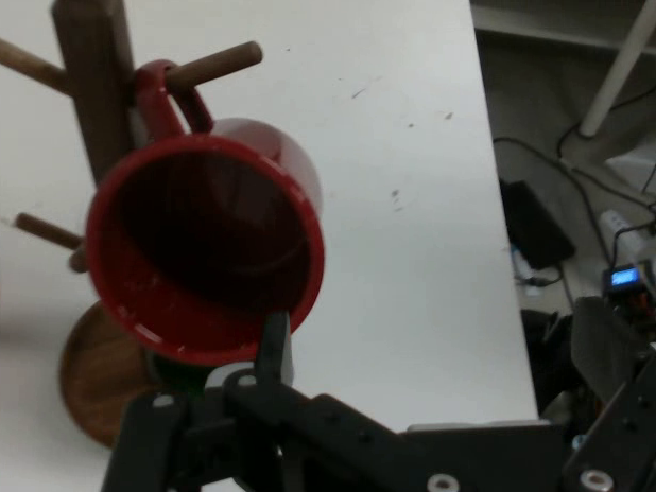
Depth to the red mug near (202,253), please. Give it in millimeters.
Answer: approximately 357 millimeters
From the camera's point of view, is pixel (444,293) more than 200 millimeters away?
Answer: yes
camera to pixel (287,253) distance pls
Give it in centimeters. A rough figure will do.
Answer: approximately 35 centimeters
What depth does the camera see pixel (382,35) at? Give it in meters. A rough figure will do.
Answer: approximately 0.80 meters
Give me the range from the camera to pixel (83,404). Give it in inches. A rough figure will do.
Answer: approximately 17 inches
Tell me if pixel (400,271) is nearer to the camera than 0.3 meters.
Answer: no
